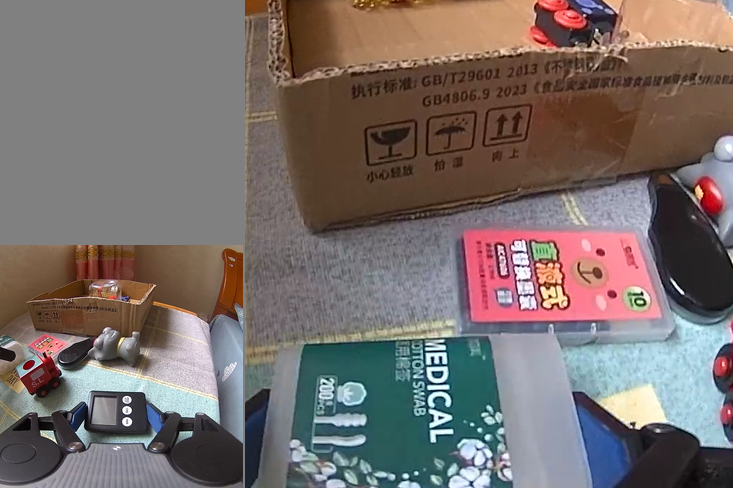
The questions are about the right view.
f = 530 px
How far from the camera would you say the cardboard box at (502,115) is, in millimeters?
208 mm.

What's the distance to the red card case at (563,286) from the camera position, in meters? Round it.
0.21 m.

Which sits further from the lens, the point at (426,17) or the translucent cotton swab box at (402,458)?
The point at (426,17).

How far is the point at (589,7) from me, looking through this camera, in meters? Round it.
0.31 m.

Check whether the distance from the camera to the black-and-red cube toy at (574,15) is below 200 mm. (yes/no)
No.

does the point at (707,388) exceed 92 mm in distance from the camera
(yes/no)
Yes.

